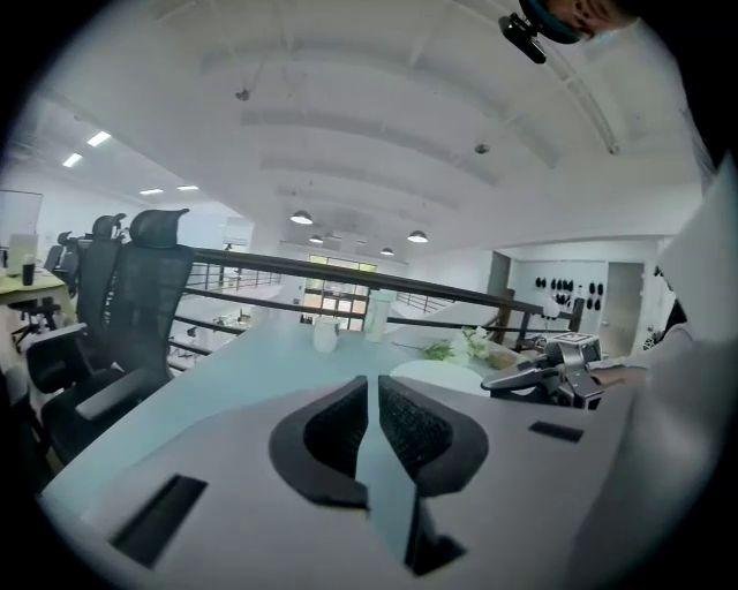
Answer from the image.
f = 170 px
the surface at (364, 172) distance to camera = 365 centimetres
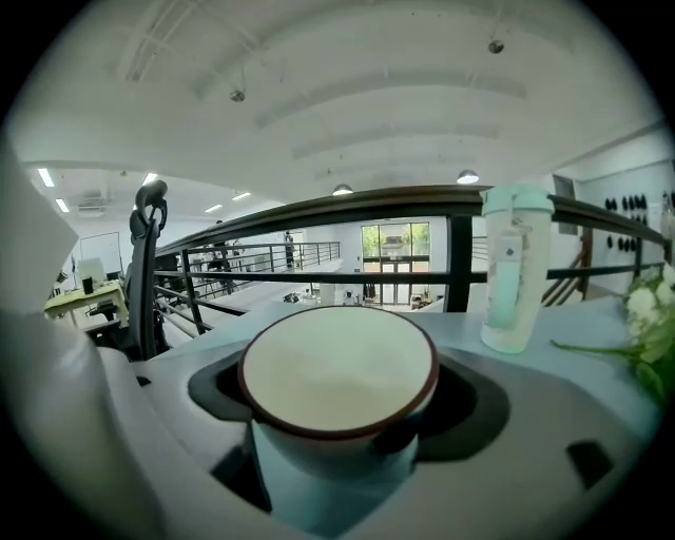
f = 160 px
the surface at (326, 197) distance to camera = 42 centimetres
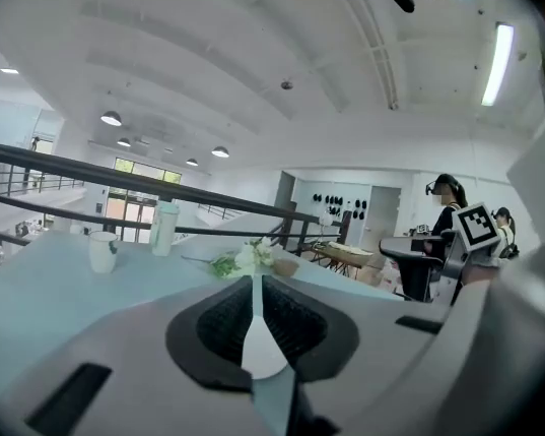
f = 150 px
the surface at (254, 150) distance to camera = 479 centimetres
